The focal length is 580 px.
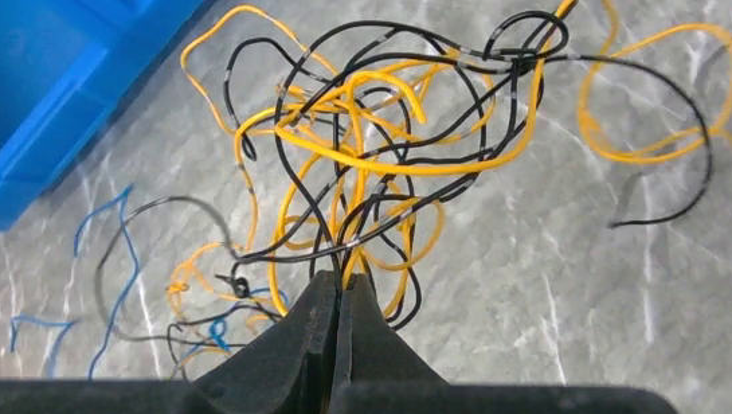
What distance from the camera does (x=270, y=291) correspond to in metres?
0.336

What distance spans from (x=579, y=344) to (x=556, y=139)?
0.341 ft

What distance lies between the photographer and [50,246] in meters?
0.384

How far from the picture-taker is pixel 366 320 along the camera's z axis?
0.107 metres

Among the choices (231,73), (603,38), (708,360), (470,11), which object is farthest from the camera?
(231,73)

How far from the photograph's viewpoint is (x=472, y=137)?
1.022 ft

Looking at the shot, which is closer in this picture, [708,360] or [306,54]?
[708,360]

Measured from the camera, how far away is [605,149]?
29.2 cm

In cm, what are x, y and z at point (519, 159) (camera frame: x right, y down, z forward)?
(8.0, -2.5, 30.4)

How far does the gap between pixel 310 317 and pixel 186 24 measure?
311 mm

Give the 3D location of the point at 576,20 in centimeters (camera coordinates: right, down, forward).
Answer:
(10.9, -9.6, 30.1)

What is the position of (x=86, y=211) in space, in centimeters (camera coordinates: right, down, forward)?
(-18.2, 0.3, 37.8)

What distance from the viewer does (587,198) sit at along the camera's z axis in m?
0.293

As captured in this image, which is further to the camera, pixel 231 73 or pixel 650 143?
pixel 231 73

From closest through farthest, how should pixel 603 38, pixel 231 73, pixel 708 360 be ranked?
pixel 708 360 → pixel 603 38 → pixel 231 73

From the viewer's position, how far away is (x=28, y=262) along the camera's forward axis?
0.388 meters

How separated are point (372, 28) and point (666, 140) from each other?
166 mm

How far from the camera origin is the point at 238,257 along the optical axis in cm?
34.0

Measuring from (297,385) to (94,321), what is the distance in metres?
0.340

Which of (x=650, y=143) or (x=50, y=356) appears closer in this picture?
(x=650, y=143)

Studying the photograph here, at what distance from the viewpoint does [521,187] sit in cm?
30.2

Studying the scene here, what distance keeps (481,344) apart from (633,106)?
14.2 centimetres

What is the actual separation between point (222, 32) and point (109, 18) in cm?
7.2
